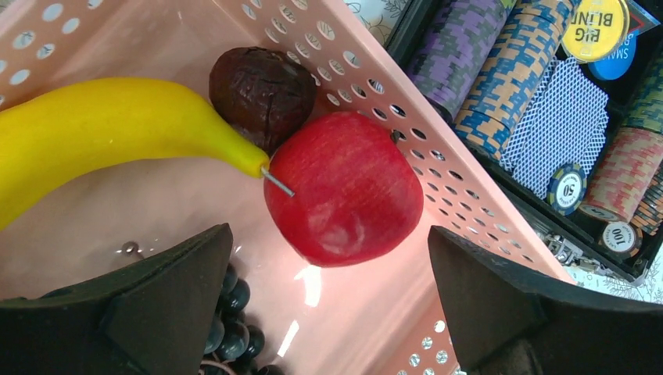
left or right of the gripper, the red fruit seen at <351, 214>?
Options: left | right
right

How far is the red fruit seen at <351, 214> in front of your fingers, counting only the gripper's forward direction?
0.9 centimetres.

